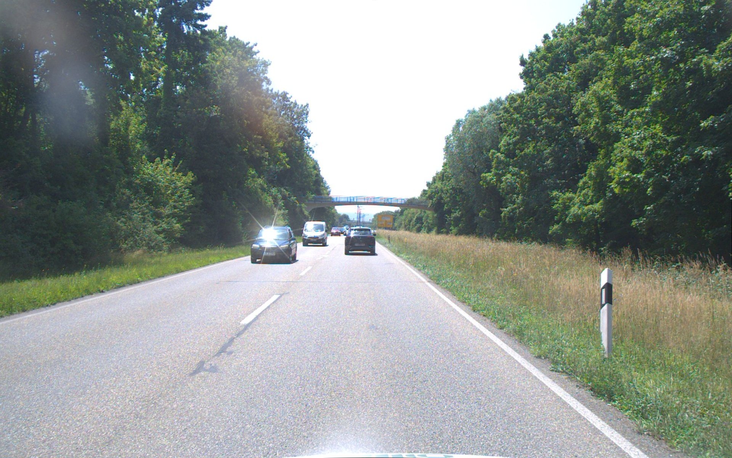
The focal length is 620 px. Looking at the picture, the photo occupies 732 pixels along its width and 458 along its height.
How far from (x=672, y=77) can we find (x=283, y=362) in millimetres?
20878

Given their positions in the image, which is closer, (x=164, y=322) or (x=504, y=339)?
(x=504, y=339)

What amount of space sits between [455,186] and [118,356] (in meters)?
63.4

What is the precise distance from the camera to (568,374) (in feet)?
21.7

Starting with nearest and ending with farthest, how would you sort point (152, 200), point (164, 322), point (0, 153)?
point (164, 322) → point (0, 153) → point (152, 200)

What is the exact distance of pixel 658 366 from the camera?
656 centimetres

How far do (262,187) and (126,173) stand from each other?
38.1m

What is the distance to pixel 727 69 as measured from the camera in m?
17.8

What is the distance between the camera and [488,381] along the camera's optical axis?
6.20 meters

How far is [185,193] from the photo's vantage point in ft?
130

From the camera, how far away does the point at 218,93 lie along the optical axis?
142ft

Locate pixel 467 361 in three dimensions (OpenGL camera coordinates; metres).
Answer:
(1.12, -1.51, -7.18)

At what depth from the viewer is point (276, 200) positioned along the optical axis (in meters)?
73.6

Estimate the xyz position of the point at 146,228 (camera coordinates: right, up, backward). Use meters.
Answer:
(-10.95, -0.16, -29.88)

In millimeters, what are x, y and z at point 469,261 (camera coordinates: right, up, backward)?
(3524, -1238, -22349)

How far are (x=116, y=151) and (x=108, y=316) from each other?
23.5 m

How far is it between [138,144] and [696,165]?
109 ft

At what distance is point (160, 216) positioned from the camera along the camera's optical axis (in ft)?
107

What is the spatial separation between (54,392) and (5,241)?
15.5 meters

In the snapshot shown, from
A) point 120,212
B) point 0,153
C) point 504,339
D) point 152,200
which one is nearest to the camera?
point 504,339

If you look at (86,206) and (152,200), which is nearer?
(86,206)

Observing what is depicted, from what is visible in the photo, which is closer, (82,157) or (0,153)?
(0,153)

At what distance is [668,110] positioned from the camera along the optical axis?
22.1 metres
